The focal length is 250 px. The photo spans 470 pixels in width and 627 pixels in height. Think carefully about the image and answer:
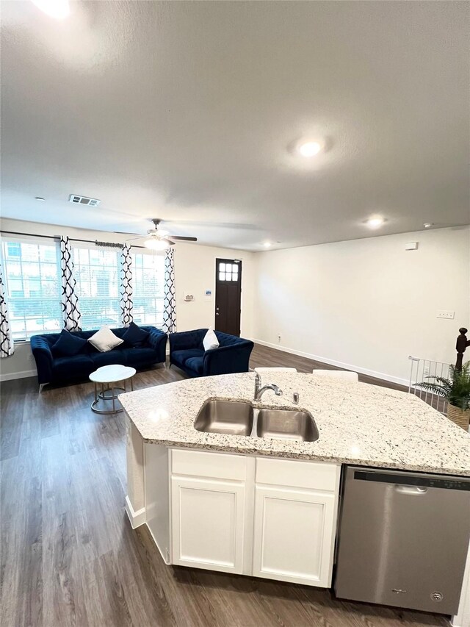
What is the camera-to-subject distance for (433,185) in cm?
242

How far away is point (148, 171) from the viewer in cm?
228

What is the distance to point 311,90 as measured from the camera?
1.31 meters

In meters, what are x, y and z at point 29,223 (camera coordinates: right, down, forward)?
(-3.60, -1.57, 4.39)

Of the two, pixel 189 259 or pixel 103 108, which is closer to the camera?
pixel 103 108

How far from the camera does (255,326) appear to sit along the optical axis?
773 cm

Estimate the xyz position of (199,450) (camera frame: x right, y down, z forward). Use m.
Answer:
(-0.19, 0.73, 1.33)

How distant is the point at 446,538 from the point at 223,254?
644 cm

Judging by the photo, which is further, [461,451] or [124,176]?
[124,176]

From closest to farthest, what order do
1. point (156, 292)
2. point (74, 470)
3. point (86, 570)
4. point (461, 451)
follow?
point (461, 451) < point (86, 570) < point (74, 470) < point (156, 292)

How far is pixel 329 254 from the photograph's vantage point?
562cm

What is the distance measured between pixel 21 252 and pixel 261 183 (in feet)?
14.6

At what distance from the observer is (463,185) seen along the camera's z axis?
2381 mm

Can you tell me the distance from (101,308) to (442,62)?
567 centimetres

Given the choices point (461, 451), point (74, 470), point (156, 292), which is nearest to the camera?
point (461, 451)

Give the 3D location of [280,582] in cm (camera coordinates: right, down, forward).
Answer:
(27, 160, 149)

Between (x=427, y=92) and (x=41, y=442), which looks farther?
(x=41, y=442)

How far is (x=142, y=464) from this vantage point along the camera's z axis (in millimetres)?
1773

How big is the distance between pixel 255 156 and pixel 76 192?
2.11m

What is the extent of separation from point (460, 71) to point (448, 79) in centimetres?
5

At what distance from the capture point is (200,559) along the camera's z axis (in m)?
1.43

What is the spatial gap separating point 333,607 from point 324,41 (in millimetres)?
2761

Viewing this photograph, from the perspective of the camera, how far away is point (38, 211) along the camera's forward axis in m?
3.68
